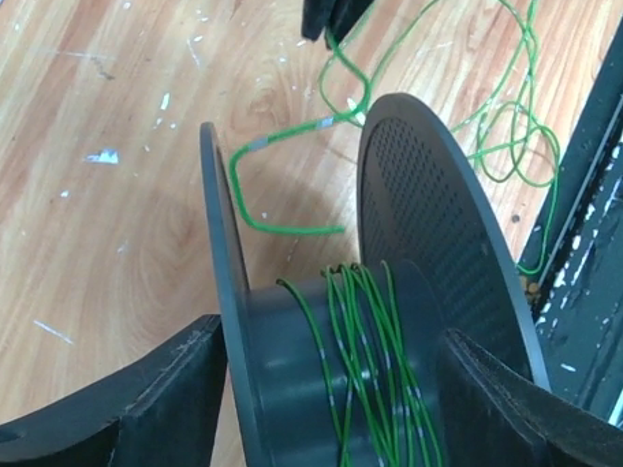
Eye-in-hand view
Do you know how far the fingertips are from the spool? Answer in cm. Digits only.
4.8

